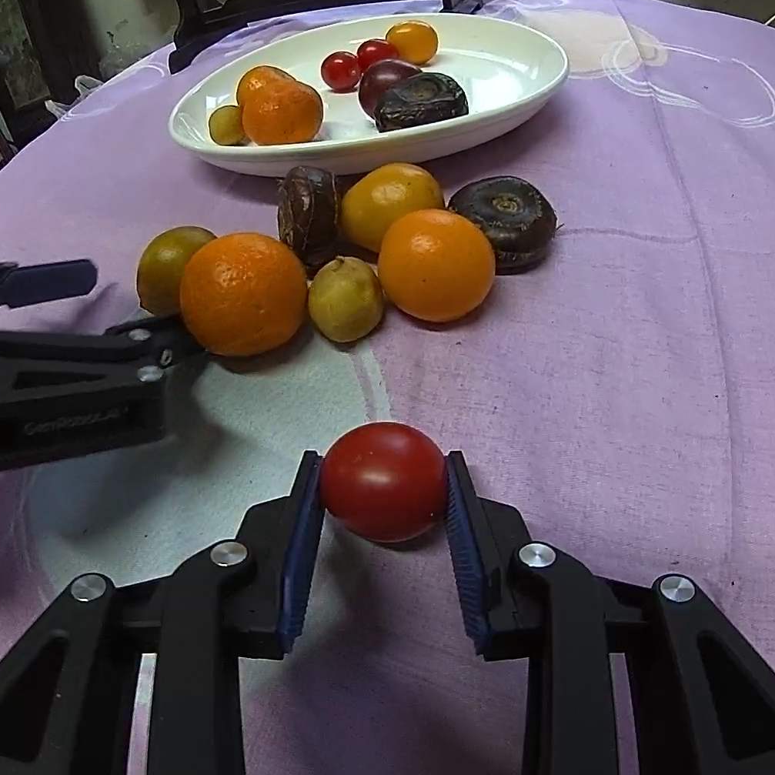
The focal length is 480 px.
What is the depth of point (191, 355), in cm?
17.5
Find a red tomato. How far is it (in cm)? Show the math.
Pixel: (384, 482)
Edge pixels: (321, 483), (447, 483)
Size in pixels = 447 - 321 = 126 px
Real size ≈ 2.9 cm
Depth = focal length * real size / size in pixels = 480 * 2.9 / 126 = 11.0 cm
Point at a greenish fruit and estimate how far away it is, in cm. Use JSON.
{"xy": [171, 268], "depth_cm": 16.9}
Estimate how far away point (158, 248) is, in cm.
17.2
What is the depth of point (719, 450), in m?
0.117
